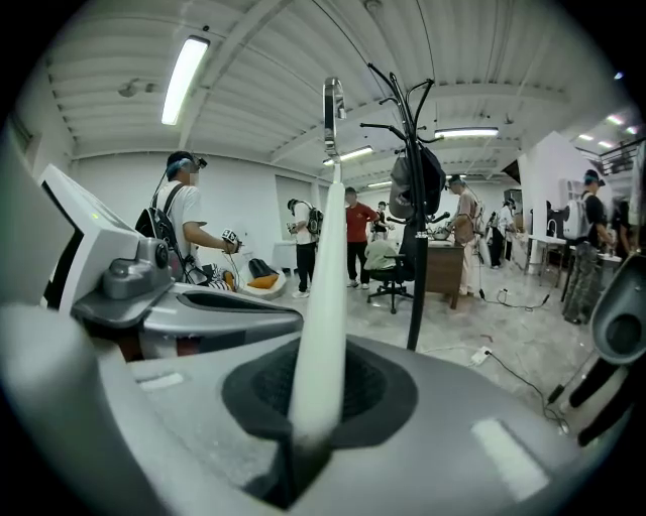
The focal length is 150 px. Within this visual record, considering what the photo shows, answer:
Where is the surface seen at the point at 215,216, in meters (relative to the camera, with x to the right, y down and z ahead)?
(-2.114, -0.797, 2.550)

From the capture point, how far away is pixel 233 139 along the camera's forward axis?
2277mm

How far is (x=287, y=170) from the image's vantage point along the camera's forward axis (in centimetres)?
379.2

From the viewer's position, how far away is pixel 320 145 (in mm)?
3039

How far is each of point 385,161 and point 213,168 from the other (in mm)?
4544

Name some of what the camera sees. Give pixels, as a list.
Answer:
- chrome hook [332, 101]

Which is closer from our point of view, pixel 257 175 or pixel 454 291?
pixel 454 291

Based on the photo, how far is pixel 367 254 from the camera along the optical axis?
2120 mm

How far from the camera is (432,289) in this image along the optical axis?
1.632 m

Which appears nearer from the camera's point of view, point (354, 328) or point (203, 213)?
point (354, 328)

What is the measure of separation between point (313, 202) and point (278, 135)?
2.339 metres

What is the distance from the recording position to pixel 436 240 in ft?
6.252

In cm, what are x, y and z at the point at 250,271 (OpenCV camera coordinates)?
(-135.2, 26.8, 264.4)

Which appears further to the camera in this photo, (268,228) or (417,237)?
(268,228)

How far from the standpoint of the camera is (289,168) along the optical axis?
3.627 metres

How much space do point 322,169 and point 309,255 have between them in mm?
3456

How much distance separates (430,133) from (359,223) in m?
2.688

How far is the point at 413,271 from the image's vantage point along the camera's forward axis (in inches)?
67.03
